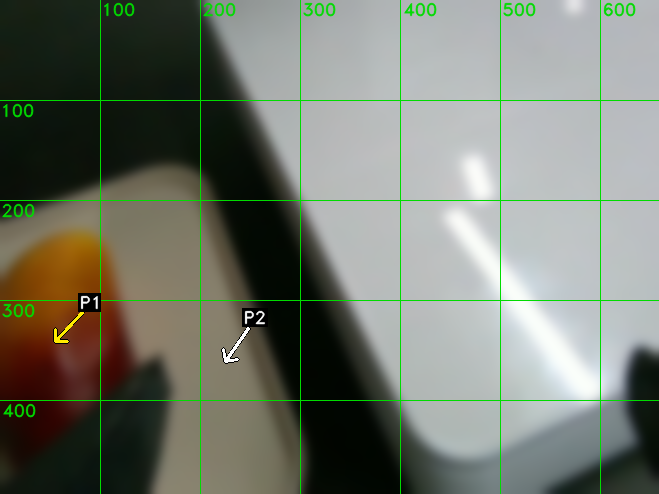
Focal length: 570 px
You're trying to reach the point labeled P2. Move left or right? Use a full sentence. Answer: To center on the point labeled P2, the arm must translate left.
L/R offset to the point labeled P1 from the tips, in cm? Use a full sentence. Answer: Compared with the fingertips, the point labeled P1 sits off to the side by 12.6 centimetres to the left.
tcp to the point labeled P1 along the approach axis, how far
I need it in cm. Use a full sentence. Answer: The fingertips would come level with the point labeled P1 after a forward move of 10.3 centimetres.
